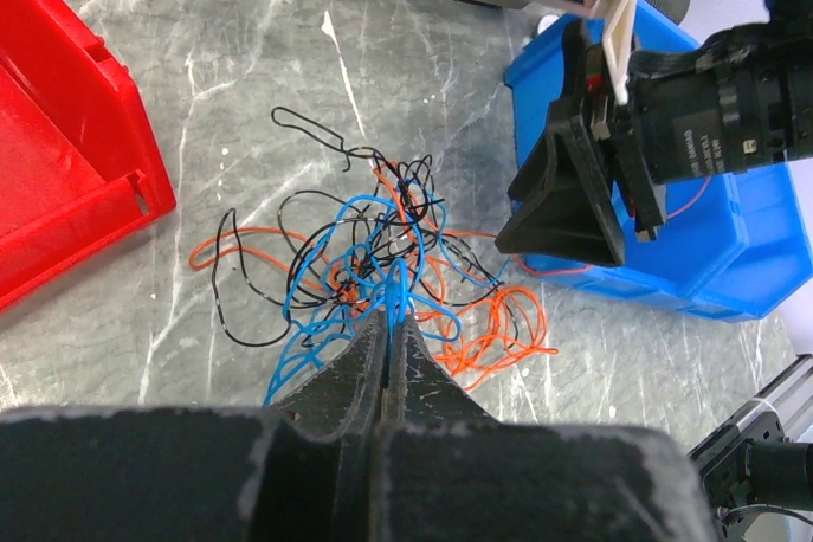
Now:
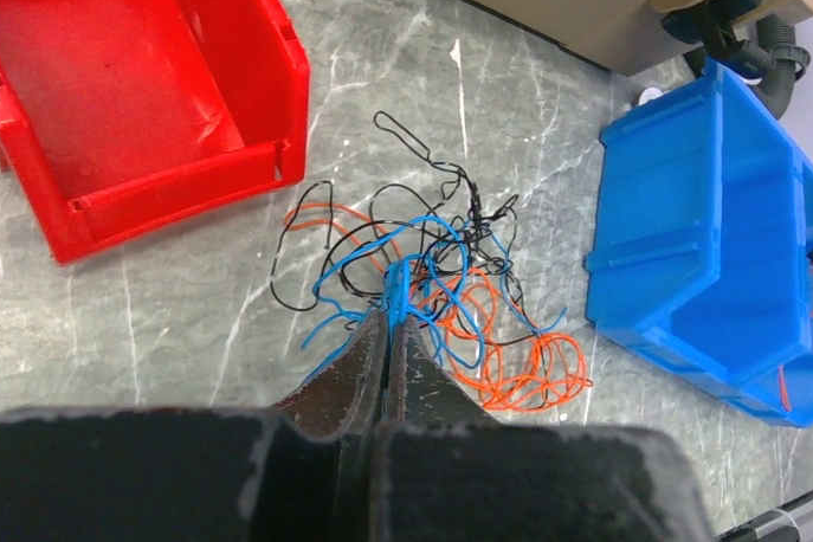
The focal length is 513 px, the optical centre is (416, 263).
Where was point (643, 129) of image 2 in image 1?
[542, 62]
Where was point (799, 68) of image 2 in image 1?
out of view
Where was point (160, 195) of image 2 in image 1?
[2, 268]
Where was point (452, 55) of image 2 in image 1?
[324, 29]
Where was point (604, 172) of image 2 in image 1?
[515, 114]
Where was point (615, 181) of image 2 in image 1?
[528, 121]
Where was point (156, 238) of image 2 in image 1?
[27, 309]
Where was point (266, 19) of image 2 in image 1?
[71, 44]
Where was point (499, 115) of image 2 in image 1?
[391, 81]
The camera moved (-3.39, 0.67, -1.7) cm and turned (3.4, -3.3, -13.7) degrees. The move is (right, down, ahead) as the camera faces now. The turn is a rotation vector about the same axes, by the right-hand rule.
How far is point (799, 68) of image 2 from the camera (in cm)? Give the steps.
Match in image 1: out of view, so can't triangulate
Depth by eye ≈ 72.8 cm
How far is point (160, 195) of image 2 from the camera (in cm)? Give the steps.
Match in image 1: (2, 268)
Lens distortion: small
Corrected for the turn = (2, 268) rotated by (-3.4, 3.3, 13.7) degrees = (56, 207)
Parallax in x = 56 - 160 = -104 px
Pixels from centre = 56 - 416 = -360 px
Depth = (focal length * move right - pixels from centre * move ahead) / parallax = (513 * (-3.39) - (-360) * (-1.7)) / (-104) = (-1739.07 - 612) / (-104) = -2351.07 / (-104) = 22.6 cm
